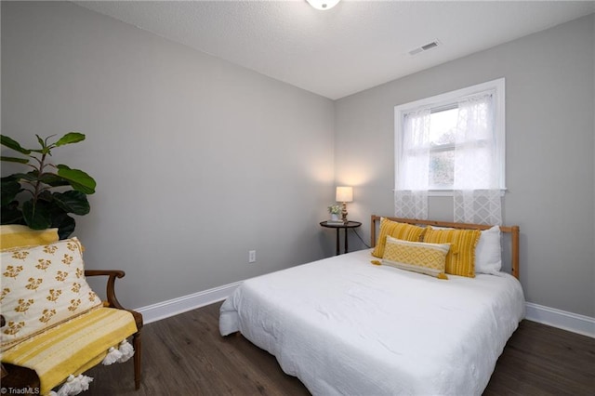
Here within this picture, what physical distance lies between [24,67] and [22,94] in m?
0.19

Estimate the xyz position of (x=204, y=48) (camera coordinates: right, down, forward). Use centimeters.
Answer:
(-95, -151, 258)

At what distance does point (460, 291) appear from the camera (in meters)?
1.83

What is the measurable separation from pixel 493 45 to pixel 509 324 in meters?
2.50

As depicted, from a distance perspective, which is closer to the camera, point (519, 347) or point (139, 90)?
point (519, 347)

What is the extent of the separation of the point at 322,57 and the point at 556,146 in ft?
7.51

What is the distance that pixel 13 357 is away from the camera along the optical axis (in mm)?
1149

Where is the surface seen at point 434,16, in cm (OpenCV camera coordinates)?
(112, -148, 207)

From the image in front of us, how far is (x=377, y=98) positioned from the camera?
3.40 metres

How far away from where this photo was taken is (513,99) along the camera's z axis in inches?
93.8

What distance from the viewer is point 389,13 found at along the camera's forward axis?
204cm

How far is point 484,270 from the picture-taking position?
2256 millimetres

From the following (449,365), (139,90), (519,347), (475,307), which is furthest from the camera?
(139,90)

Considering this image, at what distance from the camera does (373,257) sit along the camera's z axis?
9.12 feet

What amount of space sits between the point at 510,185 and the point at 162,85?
3.42 m

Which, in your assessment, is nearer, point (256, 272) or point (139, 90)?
point (139, 90)

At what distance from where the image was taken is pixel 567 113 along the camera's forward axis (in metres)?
2.13

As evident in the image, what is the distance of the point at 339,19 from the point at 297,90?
56.5 inches

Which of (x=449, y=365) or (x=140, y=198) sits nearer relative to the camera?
(x=449, y=365)

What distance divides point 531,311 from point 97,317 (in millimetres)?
3403

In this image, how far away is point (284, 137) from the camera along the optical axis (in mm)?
3361

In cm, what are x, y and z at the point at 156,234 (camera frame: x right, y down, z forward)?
(-132, 34, 238)

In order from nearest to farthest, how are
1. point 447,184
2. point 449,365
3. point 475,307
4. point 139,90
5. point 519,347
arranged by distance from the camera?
point 449,365
point 475,307
point 519,347
point 139,90
point 447,184
